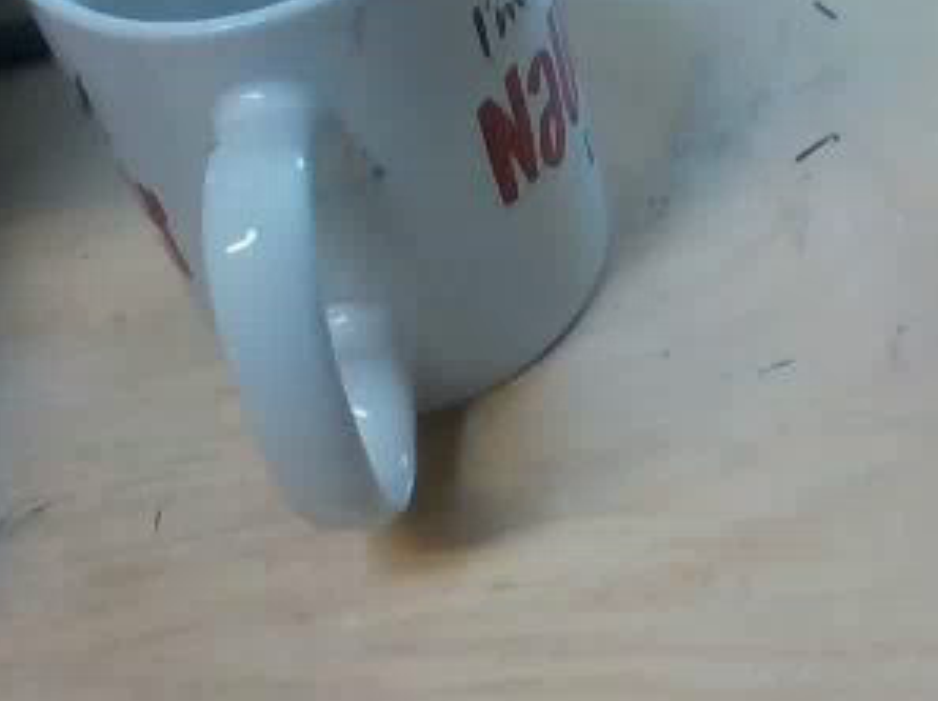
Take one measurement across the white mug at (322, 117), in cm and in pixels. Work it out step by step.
True size ≈ 7.5 cm
Edge pixels: (121, 166), (570, 59)
Size in pixels = √((570 − 121)² + (166 − 59)²) = 462 px
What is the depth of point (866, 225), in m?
0.352
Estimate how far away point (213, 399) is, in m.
0.364
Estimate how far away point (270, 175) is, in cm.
27.4
